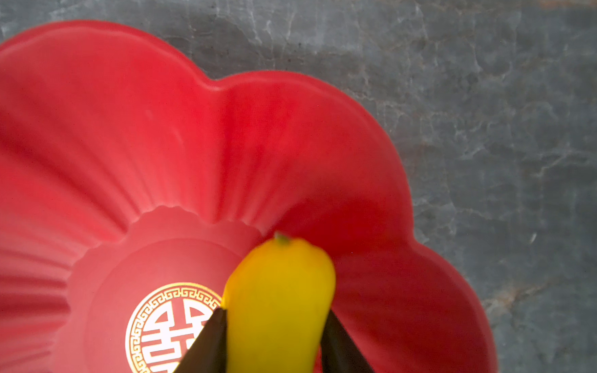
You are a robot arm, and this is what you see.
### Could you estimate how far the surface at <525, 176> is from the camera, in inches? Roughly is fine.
I'd say 6 inches.

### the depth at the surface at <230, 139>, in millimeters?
Approximately 92 millimeters.

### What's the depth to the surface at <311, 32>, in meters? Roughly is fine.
I'd say 0.13 meters.

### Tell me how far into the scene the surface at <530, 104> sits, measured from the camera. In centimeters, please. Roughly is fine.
15 centimeters, roughly.

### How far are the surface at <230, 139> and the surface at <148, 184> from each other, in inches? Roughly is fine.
It comes to 2 inches.

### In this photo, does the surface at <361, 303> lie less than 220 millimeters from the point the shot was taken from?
Yes

